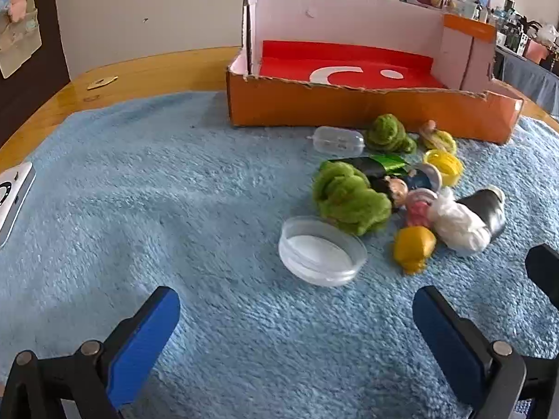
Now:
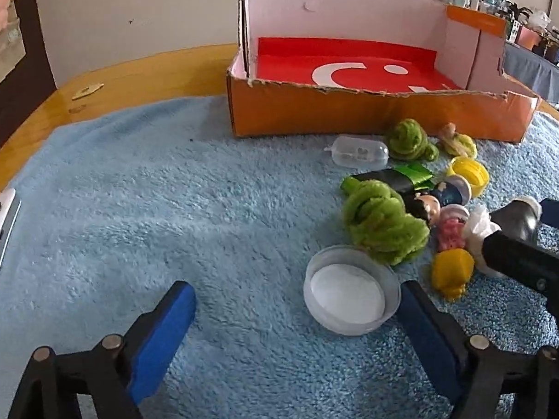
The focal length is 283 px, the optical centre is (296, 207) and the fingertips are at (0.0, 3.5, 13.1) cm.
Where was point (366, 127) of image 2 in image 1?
[350, 122]
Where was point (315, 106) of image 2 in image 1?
[301, 100]
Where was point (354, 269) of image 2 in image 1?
[322, 238]
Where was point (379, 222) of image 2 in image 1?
[342, 196]
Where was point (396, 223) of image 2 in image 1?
[357, 197]
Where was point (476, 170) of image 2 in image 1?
[451, 162]
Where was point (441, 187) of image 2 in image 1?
[412, 174]
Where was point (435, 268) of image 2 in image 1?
[397, 243]
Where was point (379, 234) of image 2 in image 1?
[343, 207]
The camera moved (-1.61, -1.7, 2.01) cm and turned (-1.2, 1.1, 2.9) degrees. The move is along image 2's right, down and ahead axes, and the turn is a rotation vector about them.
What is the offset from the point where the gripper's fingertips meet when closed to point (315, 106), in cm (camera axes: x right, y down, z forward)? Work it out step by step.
Match in image 1: (301, 100)
Lens distortion: small
Corrected for the turn = (301, 100) rotated by (1.2, -1.1, -2.9) degrees = (290, 93)
Disparity in x = 290 - 315 = -25 px
Pixels from centre = 290 - 296 = -6 px
Depth = (focal length * move right - pixels from centre * move ahead) / disparity = (283 * (-1.61) - (-6) * 2.01) / (-25) = (-455.63 - (-12.06)) / (-25) = -443.57 / (-25) = 17.7 cm
Right of the camera: about 1.3 cm
Down from the camera: about -6.7 cm
From the fingertips = (right, down, depth) - fingertips = (1.3, -6.7, 17.7) - (0.0, 3.5, 13.1) = (1.3, -10.2, 4.6) cm
Between the fingers? no
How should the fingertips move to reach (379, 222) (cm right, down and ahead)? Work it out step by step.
Match in image 1: (342, 196)
Lens distortion: small
Corrected for the turn = (342, 196) rotated by (1.2, -1.1, -2.9) degrees = (336, 188)
Disparity in x = 336 - 379 = -43 px
Pixels from centre = 336 - 296 = 40 px
Depth = (focal length * move right - pixels from centre * move ahead) / disparity = (283 * (-1.61) - 40 * 2.01) / (-43) = (-455.63 - 80.4) / (-43) = -536.03 / (-43) = 12.5 cm
Right of the camera = (x - centre x) * depth / focal length = (379 - 296) * 12.5 / 283 = 3.7 cm
Down from the camera = (y - centre y) * depth / focal length = (222 - 207) * 12.5 / 283 = 0.7 cm
From the fingertips = (right, down, depth) - fingertips = (3.7, 0.7, 12.5) - (0.0, 3.5, 13.1) = (3.7, -2.8, -0.6) cm
Between the fingers? no
